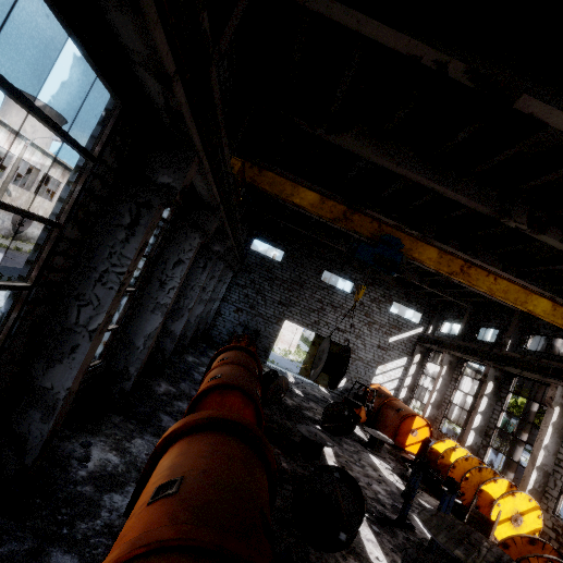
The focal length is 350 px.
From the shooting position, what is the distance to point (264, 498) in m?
5.29

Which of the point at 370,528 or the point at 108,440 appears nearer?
the point at 108,440

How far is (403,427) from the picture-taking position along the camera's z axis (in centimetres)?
2031

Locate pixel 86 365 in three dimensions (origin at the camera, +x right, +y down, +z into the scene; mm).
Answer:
(-3291, 1413, 5888)

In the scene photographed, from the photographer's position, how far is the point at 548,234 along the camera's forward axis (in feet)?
36.6

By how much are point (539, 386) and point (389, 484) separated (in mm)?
11251

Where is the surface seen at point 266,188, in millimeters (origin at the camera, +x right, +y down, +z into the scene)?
(-520, -3186, 11891)

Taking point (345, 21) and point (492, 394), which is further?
point (492, 394)

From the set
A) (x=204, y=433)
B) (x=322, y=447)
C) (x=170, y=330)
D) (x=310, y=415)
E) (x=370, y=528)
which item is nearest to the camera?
(x=204, y=433)

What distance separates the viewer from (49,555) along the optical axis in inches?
203

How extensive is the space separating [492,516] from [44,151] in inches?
1761

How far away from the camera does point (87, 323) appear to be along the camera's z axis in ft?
18.6

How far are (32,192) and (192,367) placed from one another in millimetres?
31661

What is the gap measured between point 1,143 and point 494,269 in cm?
3890

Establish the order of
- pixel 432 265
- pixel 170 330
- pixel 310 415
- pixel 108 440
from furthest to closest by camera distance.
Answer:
pixel 310 415
pixel 170 330
pixel 432 265
pixel 108 440

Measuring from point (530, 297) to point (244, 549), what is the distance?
13027 mm

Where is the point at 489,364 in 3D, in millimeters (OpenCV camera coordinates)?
(12026, 4767, 20391)

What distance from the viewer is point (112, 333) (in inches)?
365

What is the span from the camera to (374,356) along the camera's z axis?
29085 mm

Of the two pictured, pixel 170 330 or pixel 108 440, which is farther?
pixel 170 330

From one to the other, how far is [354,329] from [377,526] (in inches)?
758

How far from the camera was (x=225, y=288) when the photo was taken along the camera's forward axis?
27.9m

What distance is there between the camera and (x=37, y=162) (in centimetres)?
3511
